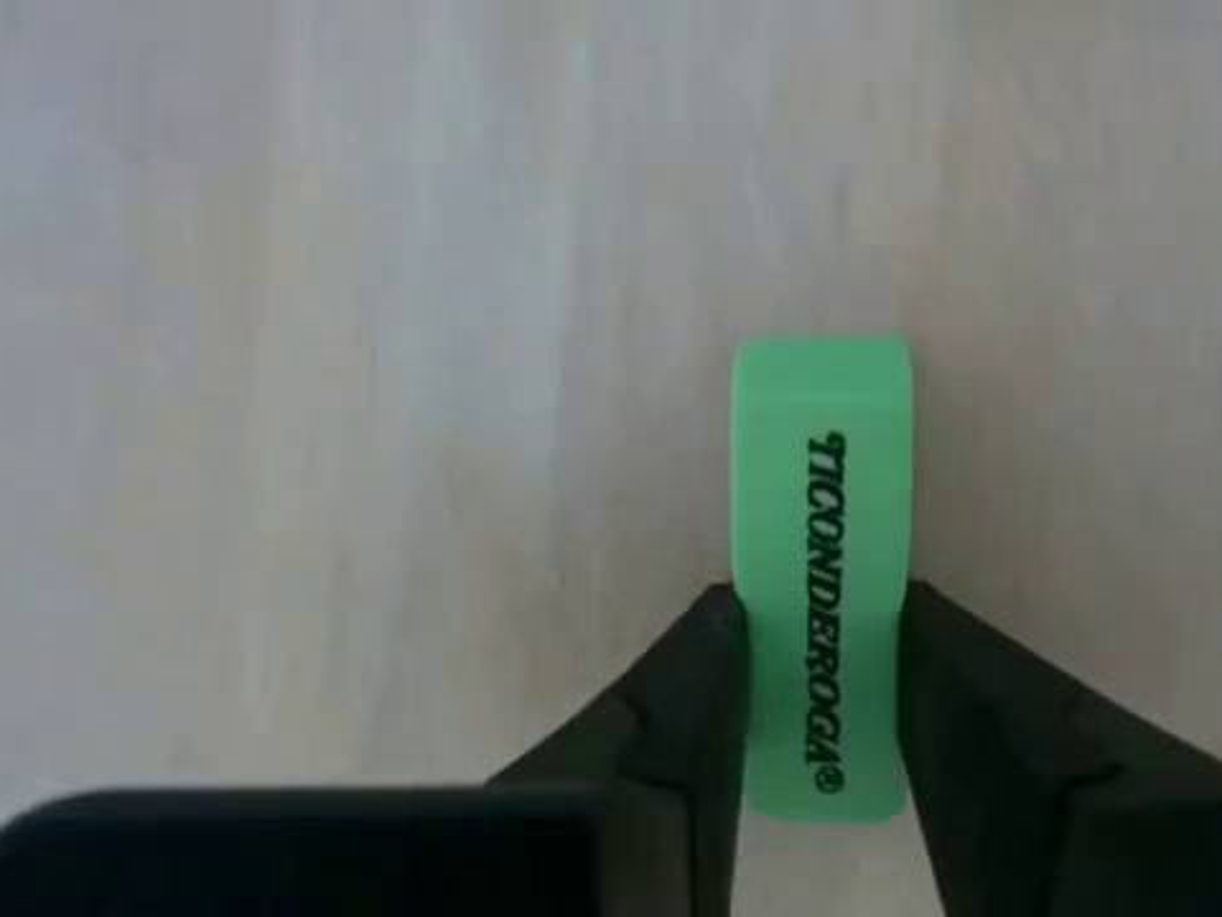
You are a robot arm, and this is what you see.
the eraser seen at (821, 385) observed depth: 95 mm
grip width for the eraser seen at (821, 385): 20 mm
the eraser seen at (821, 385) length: 59 mm
